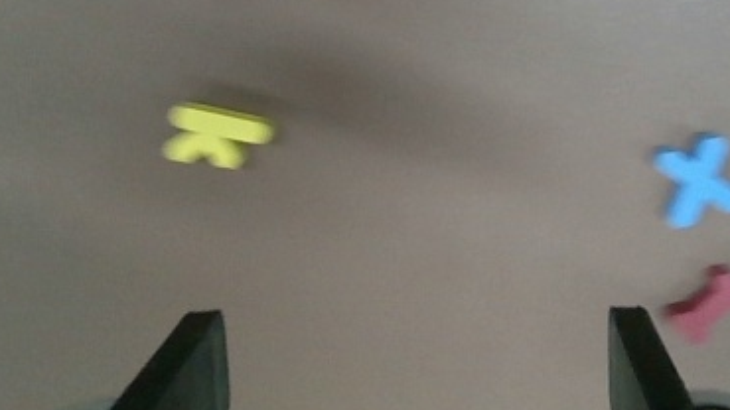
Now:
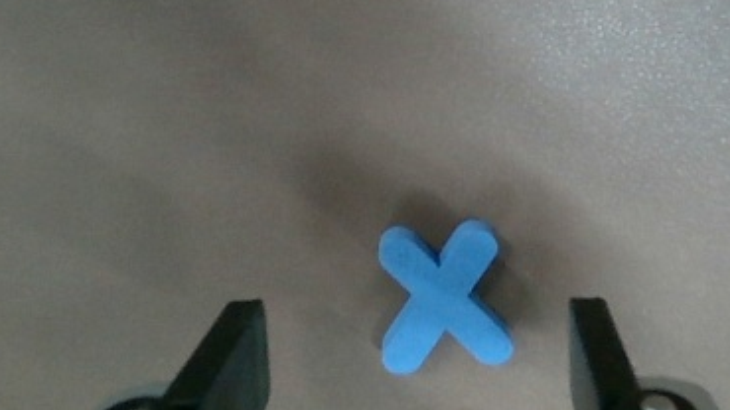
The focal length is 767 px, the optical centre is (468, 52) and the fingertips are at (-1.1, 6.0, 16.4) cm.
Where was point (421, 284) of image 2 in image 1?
[690, 176]
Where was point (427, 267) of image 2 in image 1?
[692, 166]
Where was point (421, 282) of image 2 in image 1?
[690, 175]
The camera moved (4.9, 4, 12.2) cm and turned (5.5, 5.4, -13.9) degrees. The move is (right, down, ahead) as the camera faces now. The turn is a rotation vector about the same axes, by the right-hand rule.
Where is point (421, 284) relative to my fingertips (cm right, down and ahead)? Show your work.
Match in image 1: (690, 176)
Lens distortion: small
Without the rotation = (690, 176) rotated by (-5.5, -5.4, 13.9) degrees = (573, 291)
Parallax in x = 573 - 421 = 152 px
Pixels from centre = 573 - 468 = 105 px
Depth = (focal length × move right - pixels from centre × move ahead) / parallax = (767 × 4.9 - 105 × 12.2) / 152 = (3758.3 - 1281) / 152 = 2477.3 / 152 = 16.3 cm
Right of the camera = (x - centre x) × depth / focal length = (421 - 468) × 16.3 / 767 = -1.0 cm
Down from the camera = (y - centre y) × depth / focal length = (284 - 52) × 16.3 / 767 = 4.9 cm
From the fingertips = (right, down, depth) - fingertips = (-1.0, 4.9, 16.3) - (-1.1, 6.0, 16.4) = (0.1, -1.1, -0.1) cm
Between the fingers? maybe
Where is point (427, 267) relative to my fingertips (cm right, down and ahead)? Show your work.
Match in image 1: (692, 166)
Lens distortion: small
Without the rotation = (692, 166) rotated by (-5.5, -5.4, 13.9) degrees = (578, 281)
Parallax in x = 578 - 427 = 151 px
Pixels from centre = 578 - 468 = 110 px
Depth = (focal length × move right - pixels from centre × move ahead) / parallax = (767 × 4.9 - 110 × 12.2) / 151 = (3758.3 - 1342) / 151 = 2416.3 / 151 = 16.0 cm
Right of the camera = (x - centre x) × depth / focal length = (427 - 468) × 16.0 / 767 = -0.9 cm
Down from the camera = (y - centre y) × depth / focal length = (267 - 52) × 16.0 / 767 = 4.5 cm
From the fingertips = (right, down, depth) - fingertips = (-0.9, 4.5, 16.0) - (-1.1, 6.0, 16.4) = (0.2, -1.5, -0.4) cm
Between the fingers? maybe
